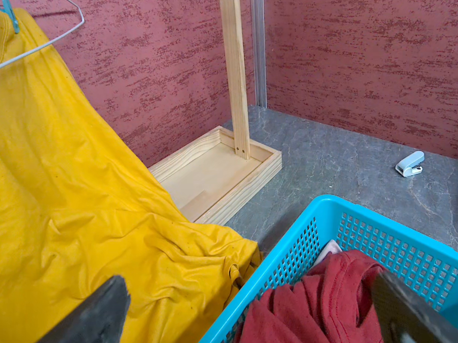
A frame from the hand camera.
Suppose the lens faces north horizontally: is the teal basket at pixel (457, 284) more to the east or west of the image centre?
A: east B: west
A
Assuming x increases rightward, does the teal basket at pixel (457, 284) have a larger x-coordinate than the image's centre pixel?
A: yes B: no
A
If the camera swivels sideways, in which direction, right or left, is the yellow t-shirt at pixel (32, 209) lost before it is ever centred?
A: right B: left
A
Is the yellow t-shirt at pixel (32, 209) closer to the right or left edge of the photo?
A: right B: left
B
